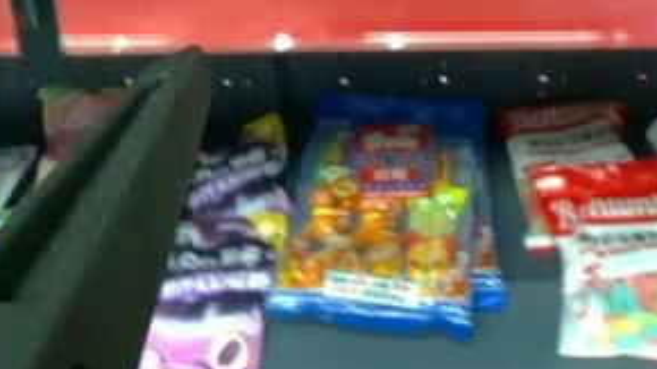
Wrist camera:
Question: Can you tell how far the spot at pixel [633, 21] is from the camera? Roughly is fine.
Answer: 25 cm

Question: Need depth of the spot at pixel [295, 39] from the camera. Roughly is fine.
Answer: 27 cm

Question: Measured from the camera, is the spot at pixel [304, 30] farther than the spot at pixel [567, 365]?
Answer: no

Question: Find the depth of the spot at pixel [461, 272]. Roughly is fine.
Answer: 58 cm

